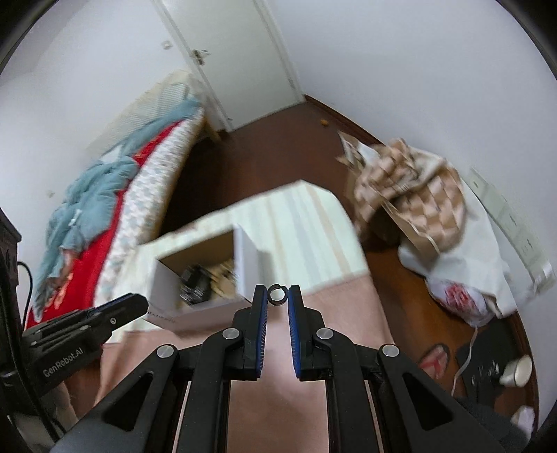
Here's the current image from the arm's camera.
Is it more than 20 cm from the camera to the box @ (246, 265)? yep
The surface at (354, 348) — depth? ~6.4 cm
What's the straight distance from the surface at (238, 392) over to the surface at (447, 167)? ~72.6 cm
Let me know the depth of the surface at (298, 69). ~162.0 cm
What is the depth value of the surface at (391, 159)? ~56.0 cm
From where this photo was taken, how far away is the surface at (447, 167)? ~45.9 cm
